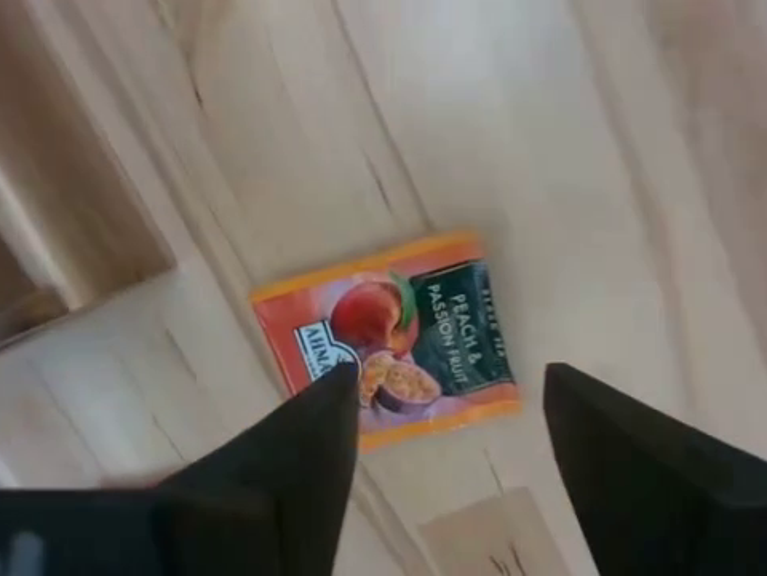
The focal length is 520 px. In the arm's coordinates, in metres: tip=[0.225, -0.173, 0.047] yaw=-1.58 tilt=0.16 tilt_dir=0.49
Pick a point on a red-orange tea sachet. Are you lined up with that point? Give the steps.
Red-orange tea sachet: at (389, 340)
Where the gripper would land: (450, 313)
Gap right in the picture ≈ -0.020 m
Gap up in the picture ≈ -0.009 m
Picture right, in the arm's axes = (cos(yaw), sin(yaw)) = (cos(-1.58), sin(-1.58)) = (-0.009, -1.000)
Picture up, in the arm's axes = (-sin(yaw), cos(yaw)) = (1.000, -0.009)
Move = gap right * picture right + gap up * picture up = -0.020 * (-0.009, -1.000) + (-0.009) * (1.000, -0.009) = (-0.009, 0.020) m
New position = tip + move = (0.225, -0.173) + (-0.009, 0.020) = (0.216, -0.153) m
Length of the move = sqrt((-0.009)^2 + 0.020^2) = 0.022 m
Lined up (within 0.02 m)? 0.022 >= 0.02, so no
